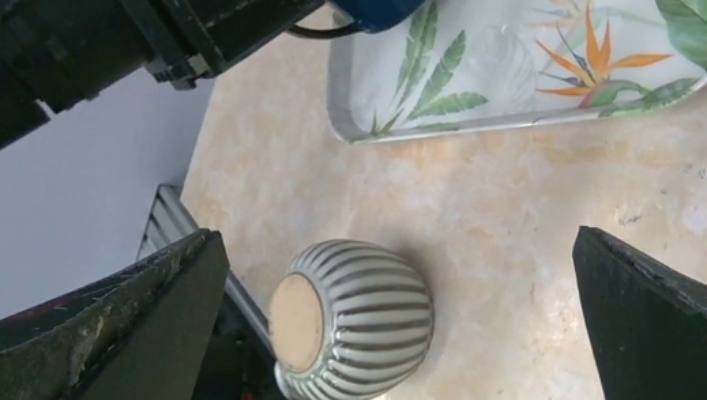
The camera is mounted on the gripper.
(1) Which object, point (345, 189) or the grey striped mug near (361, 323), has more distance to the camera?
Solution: Point (345, 189) is further away.
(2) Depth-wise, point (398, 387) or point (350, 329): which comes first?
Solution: point (350, 329)
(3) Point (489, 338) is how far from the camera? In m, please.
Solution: Looks like 0.34 m.
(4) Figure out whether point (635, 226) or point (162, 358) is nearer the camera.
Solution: Should be point (162, 358).
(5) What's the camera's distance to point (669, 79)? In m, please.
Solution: It's 0.26 m away.
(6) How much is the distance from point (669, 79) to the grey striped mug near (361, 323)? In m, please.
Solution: It comes to 0.21 m.
